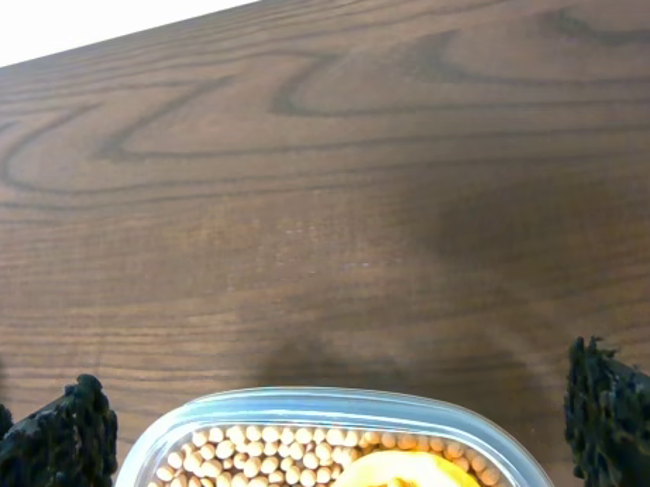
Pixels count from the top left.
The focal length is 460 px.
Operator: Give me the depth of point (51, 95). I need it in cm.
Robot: 37.0 centimetres
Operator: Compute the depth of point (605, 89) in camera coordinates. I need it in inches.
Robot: 9.6 inches
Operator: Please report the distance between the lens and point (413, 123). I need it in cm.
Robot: 27.0 centimetres
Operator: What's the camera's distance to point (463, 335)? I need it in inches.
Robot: 8.9 inches
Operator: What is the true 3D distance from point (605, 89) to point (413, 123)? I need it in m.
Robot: 0.102 metres
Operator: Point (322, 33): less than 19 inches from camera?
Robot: Yes
